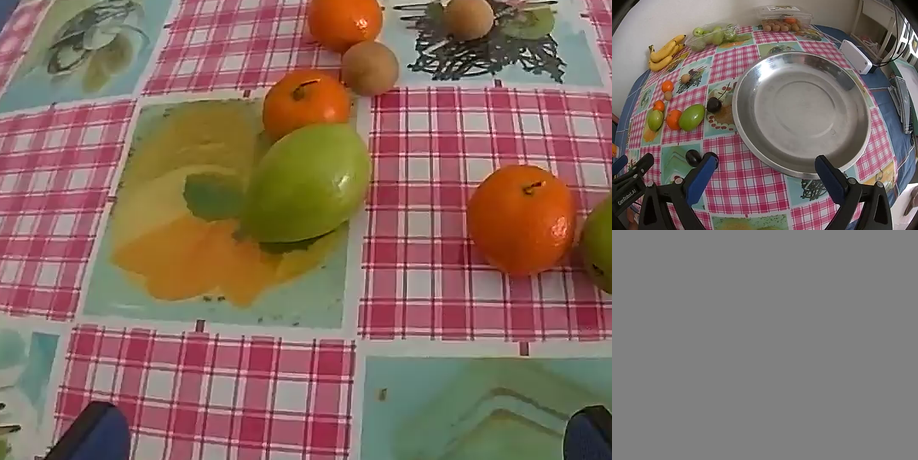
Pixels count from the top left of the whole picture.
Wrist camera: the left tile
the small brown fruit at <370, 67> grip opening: 2.7 cm
